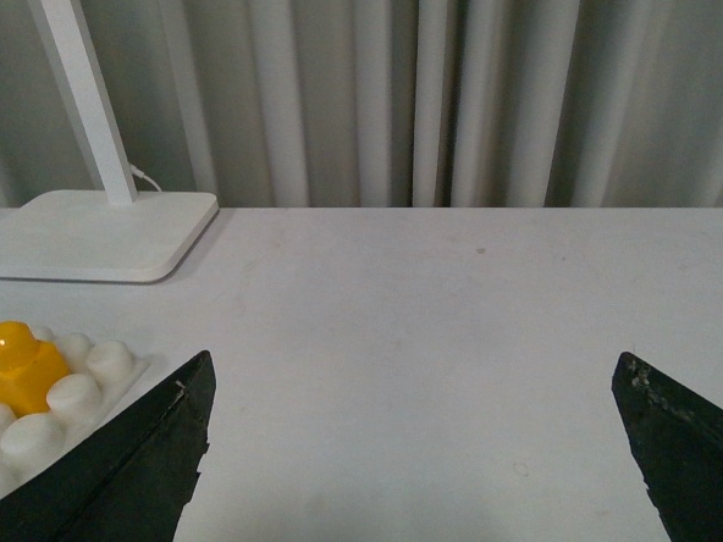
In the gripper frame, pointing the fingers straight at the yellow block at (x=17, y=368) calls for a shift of 20.9 centimetres to the left and 12.7 centimetres down.
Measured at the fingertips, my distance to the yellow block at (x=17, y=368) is 27.8 centimetres.
